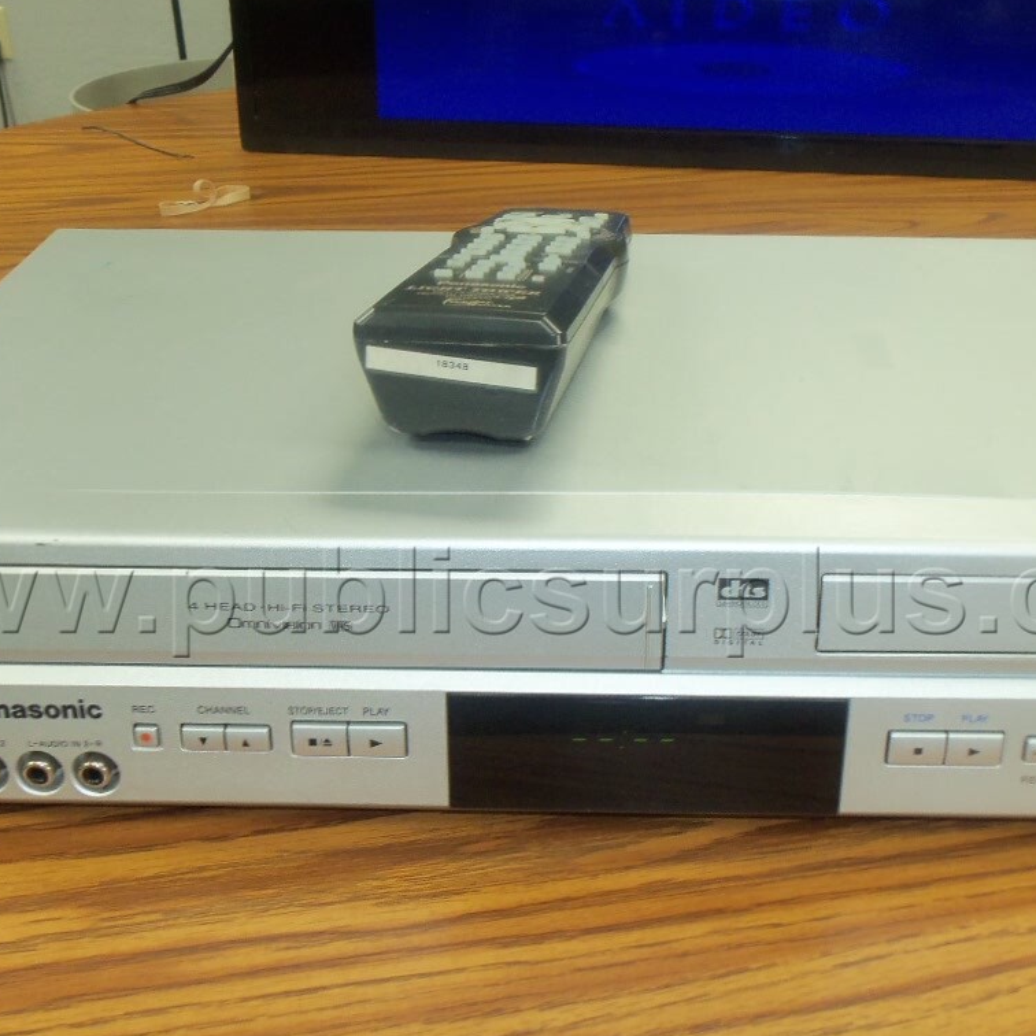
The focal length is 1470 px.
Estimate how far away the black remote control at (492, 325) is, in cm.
47.6
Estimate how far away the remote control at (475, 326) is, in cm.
47.6
